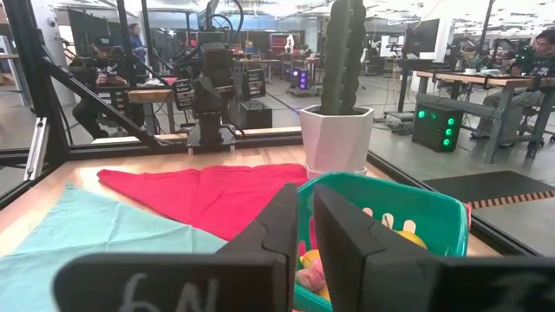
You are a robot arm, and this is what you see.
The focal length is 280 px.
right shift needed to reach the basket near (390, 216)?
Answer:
yes
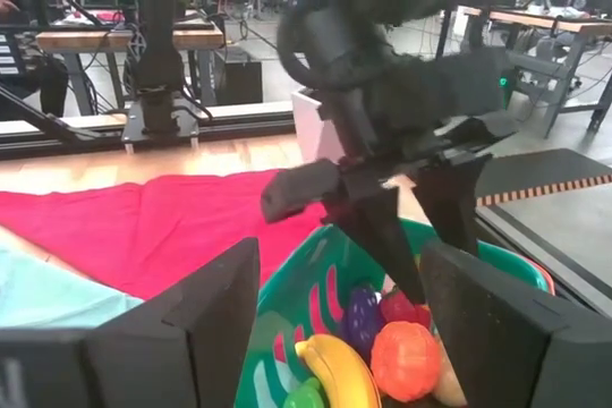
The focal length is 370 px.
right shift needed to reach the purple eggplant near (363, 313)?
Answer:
yes
